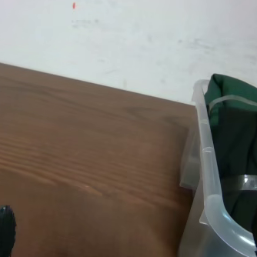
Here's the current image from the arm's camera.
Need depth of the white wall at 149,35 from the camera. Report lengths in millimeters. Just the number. 553
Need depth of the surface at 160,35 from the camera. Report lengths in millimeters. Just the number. 550
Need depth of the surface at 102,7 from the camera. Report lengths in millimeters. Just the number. 535
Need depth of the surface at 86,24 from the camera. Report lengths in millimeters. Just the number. 556
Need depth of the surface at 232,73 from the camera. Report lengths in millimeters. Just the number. 573
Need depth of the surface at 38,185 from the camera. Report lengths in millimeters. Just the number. 316
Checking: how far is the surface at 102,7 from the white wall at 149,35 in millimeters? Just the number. 118
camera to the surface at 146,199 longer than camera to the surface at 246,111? yes
